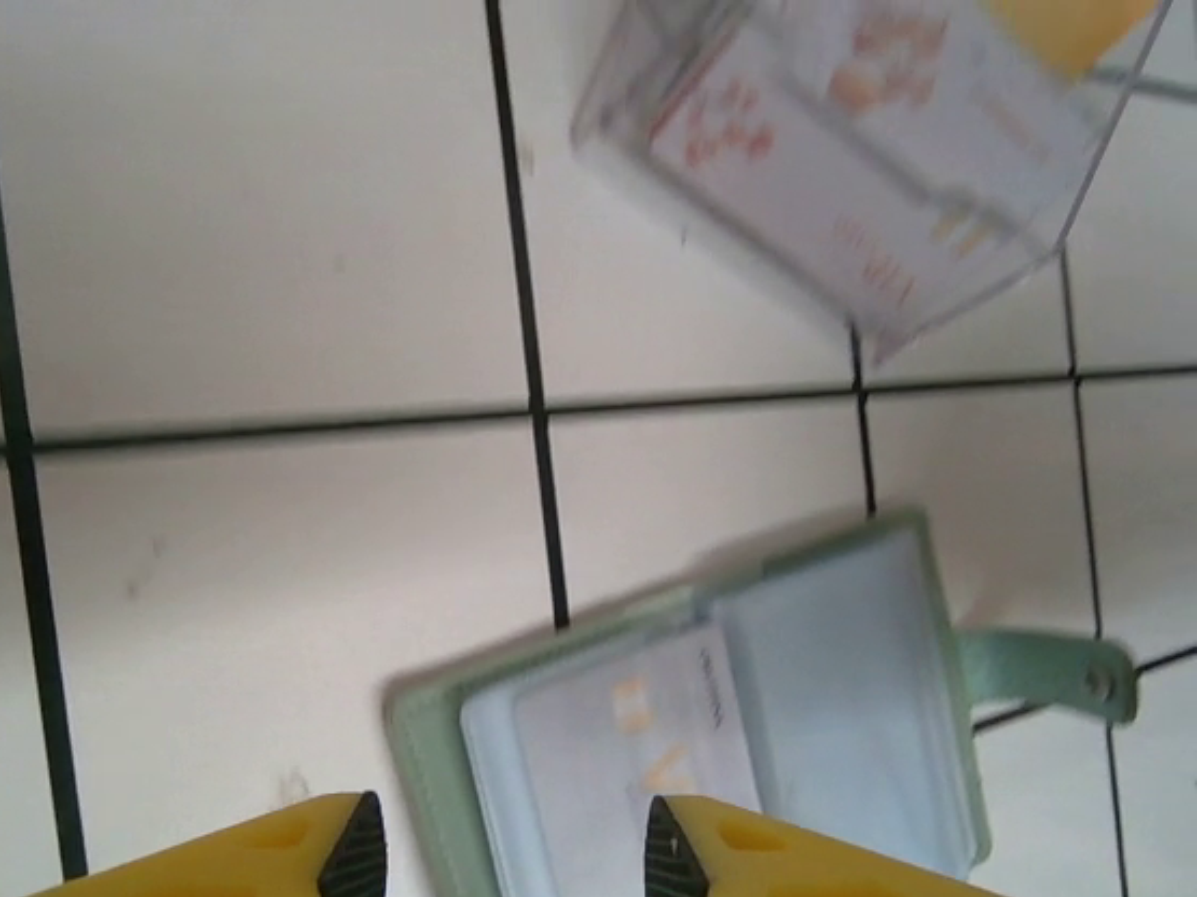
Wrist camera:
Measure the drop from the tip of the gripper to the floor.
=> 7.8 cm
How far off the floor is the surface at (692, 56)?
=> 2.4 cm
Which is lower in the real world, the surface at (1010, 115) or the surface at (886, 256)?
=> the surface at (886, 256)
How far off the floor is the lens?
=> 16.3 cm
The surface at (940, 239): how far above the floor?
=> 3.1 cm
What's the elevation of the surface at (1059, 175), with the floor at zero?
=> 5.0 cm
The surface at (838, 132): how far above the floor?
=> 3.2 cm
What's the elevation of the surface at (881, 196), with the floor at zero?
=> 2.9 cm
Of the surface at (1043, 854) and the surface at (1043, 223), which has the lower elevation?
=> the surface at (1043, 854)
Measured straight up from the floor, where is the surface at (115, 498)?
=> 0.0 cm
